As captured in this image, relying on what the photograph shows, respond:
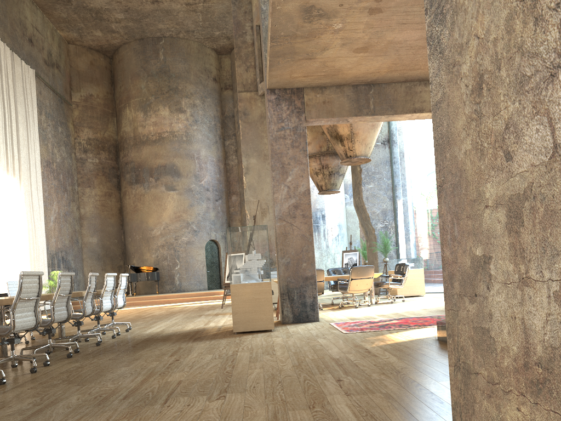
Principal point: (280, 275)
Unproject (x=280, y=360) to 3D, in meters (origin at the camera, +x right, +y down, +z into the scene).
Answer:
(0.00, 0.81, 4.55)

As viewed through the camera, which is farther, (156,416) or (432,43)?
(156,416)

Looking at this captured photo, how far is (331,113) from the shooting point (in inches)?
312

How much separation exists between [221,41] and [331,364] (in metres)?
21.3

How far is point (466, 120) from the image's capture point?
3.63 ft

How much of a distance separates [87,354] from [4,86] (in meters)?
13.0

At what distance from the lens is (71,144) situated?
20.7 meters

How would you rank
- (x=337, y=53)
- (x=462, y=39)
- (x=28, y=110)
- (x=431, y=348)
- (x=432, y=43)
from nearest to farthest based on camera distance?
(x=462, y=39) < (x=432, y=43) < (x=431, y=348) < (x=337, y=53) < (x=28, y=110)

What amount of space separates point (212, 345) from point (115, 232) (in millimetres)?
17896

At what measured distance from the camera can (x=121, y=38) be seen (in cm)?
2101

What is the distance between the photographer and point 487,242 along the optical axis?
104 centimetres

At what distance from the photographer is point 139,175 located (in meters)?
21.3

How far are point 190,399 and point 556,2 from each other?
9.99 feet

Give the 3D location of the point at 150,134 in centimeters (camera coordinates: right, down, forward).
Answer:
(-571, -621, 2113)

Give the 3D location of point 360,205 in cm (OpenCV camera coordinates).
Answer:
(249, -216, 1492)

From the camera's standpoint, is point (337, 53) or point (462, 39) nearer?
point (462, 39)

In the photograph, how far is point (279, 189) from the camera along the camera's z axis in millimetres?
7884

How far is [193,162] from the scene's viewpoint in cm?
2141

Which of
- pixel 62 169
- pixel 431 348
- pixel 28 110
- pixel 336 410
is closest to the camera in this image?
pixel 336 410

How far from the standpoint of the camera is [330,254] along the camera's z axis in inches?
859

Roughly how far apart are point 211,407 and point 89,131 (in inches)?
843

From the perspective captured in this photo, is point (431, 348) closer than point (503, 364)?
No

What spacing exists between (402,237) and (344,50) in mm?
21764
